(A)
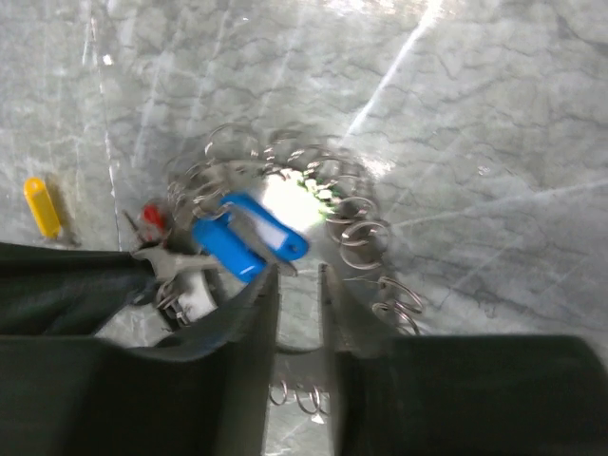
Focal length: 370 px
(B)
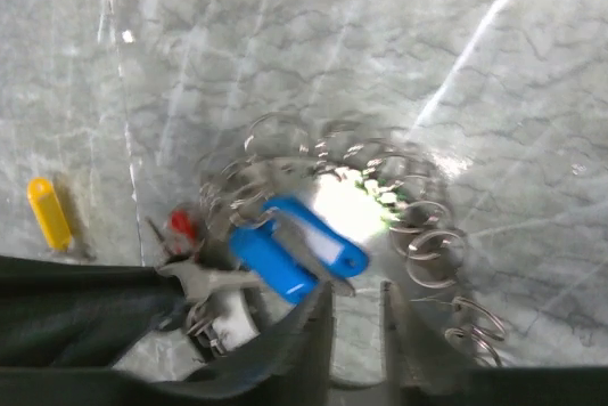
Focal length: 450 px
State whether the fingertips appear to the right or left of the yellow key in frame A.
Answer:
right
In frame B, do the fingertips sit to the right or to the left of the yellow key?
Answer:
right
